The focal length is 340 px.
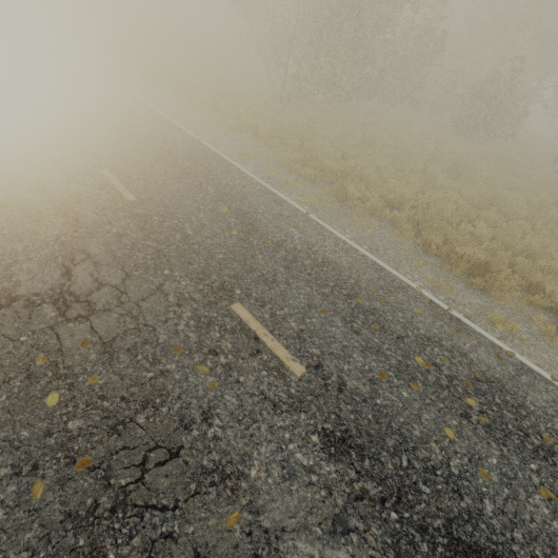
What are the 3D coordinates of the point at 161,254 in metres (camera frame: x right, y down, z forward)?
(-2.02, -0.43, 5.75)

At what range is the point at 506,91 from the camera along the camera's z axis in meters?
19.3

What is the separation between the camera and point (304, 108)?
1694cm

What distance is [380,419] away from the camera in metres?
4.24

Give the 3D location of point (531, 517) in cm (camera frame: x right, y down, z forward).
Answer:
(273, 258, 374)

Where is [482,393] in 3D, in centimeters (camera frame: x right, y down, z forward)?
(297, 166, 499)

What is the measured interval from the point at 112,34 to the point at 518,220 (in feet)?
83.3

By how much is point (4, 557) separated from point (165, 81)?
1842 centimetres

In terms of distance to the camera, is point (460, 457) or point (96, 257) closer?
point (460, 457)

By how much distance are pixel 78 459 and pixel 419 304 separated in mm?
5691

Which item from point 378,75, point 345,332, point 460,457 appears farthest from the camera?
point 378,75

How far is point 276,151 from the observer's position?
1171cm

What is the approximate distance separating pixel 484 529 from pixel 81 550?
150 inches

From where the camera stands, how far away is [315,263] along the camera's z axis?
21.7ft

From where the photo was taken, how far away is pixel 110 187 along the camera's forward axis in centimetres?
704

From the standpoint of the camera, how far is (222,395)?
4037mm

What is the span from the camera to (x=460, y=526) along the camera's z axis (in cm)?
350

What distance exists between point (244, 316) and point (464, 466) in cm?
332

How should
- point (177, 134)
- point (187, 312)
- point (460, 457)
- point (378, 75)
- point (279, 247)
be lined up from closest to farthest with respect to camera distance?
point (460, 457) → point (187, 312) → point (279, 247) → point (177, 134) → point (378, 75)

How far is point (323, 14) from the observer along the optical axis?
14.7 m

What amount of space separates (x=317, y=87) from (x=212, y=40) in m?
20.1

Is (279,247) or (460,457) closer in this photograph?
(460,457)
